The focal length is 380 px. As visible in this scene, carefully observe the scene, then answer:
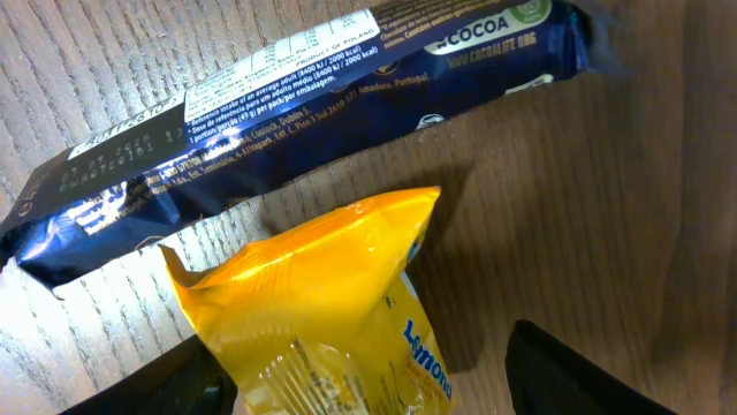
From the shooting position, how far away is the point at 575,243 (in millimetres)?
109

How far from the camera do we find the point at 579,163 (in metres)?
0.104

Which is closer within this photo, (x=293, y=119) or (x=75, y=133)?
(x=293, y=119)

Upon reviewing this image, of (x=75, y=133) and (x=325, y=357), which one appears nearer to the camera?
(x=325, y=357)

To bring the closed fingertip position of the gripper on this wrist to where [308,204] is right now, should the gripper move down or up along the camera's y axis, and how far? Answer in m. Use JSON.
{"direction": "up", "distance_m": 0.035}

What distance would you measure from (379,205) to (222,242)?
0.056m

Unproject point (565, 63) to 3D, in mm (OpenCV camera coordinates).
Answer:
(38, -28, 73)

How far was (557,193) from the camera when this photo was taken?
0.106m

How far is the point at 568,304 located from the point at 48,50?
163 mm

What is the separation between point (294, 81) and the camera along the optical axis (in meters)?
0.071

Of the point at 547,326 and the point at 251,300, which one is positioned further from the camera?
the point at 547,326

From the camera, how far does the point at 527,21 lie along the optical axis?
0.226 feet

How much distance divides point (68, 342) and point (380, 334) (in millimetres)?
107

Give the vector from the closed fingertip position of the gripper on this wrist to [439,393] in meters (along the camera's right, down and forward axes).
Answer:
(0.019, 0.016, 0.004)

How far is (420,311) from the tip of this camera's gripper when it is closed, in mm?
17

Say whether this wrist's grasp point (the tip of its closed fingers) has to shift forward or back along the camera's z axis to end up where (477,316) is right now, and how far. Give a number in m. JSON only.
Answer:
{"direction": "forward", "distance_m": 0.020}

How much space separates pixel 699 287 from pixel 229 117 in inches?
5.52

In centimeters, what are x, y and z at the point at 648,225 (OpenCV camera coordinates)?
(8.1, 0.5, 10.8)

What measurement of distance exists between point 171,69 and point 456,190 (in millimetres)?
84

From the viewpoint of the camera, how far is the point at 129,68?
0.098m

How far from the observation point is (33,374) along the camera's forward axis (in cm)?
12.2

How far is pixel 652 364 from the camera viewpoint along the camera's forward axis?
0.393 ft

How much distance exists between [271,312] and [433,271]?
0.054 m

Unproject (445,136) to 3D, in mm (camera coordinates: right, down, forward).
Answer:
(20, -19, 102)

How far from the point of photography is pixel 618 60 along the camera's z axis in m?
0.097
